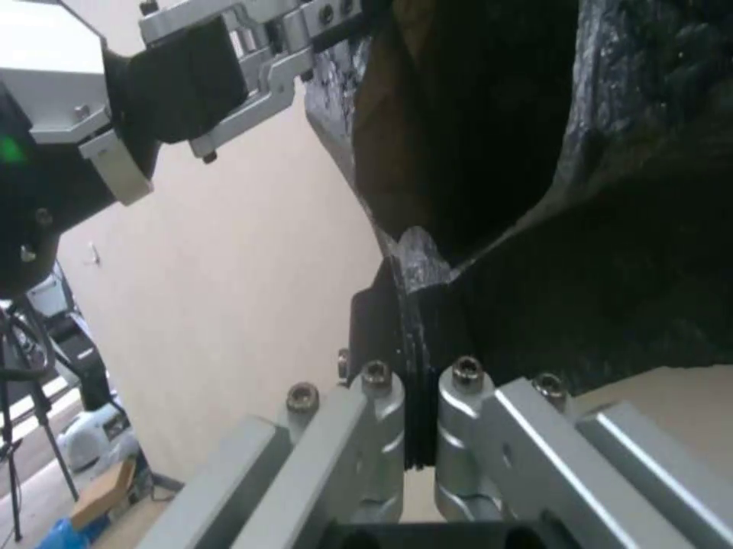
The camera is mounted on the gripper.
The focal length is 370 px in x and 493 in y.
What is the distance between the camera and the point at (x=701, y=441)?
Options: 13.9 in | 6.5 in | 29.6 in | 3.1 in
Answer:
13.9 in
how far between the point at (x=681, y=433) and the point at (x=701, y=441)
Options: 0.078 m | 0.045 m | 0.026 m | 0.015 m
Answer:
0.015 m
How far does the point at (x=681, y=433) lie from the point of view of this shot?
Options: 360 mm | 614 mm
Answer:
360 mm
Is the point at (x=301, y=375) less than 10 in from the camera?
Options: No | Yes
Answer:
No
